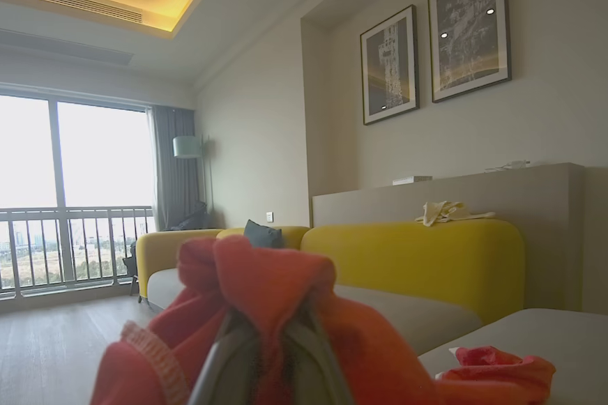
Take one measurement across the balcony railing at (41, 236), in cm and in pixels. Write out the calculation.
Real size ≈ 73.3 cm
Opposite edges: (40, 208), (43, 288)
Apparent size = √((43 - 40)² + (288 - 208)²) = 80 px
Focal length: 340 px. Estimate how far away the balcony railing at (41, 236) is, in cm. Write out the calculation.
Distance from the camera = focal length × real size / apparent size = 340 × 73.3 / 80 = 311.5 cm
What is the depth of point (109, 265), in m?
3.431
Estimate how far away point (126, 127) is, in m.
3.494
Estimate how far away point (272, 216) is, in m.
2.742
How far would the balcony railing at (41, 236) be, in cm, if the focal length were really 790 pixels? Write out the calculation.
Distance from the camera = focal length × real size / apparent size = 790 × 73.3 / 80 = 723.8 cm
